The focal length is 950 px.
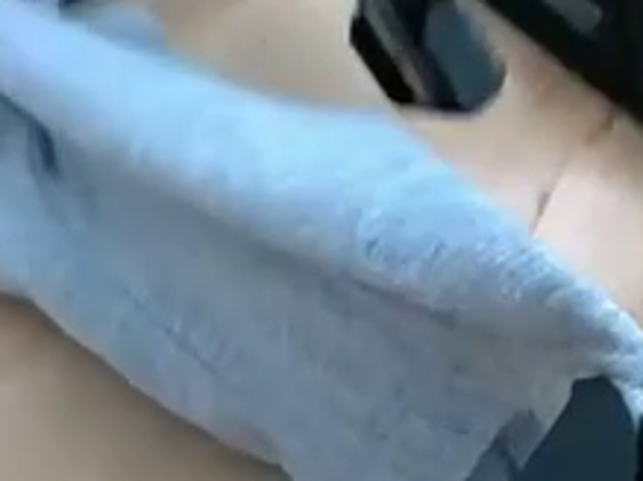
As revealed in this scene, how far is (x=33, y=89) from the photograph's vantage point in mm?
230

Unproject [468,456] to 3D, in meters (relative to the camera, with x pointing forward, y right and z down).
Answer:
(0.164, 0.026, 0.038)

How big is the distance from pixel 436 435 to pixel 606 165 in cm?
22.2

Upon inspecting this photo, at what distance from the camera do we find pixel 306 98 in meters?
0.320

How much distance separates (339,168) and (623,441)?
9.8 centimetres

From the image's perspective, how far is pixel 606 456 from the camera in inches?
3.20

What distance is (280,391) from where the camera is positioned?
208 millimetres

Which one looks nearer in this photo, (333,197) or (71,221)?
(333,197)

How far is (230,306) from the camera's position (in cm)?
21.2

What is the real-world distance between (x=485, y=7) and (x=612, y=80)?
0.061 meters

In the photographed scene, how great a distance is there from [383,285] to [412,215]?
1.3 centimetres

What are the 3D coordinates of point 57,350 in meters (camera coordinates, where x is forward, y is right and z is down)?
(0.235, -0.059, 0.026)

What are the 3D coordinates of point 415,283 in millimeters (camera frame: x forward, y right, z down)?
(149, 15, 7)

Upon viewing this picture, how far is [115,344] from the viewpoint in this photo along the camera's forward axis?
0.749 feet

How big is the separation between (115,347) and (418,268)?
0.102m

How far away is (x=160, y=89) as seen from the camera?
21.3cm

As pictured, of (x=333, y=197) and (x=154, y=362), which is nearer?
(x=333, y=197)

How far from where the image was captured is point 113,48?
234 millimetres

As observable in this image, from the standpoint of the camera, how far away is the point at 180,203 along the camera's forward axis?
21.3cm

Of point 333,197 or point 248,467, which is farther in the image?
point 248,467

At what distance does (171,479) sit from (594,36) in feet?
0.840
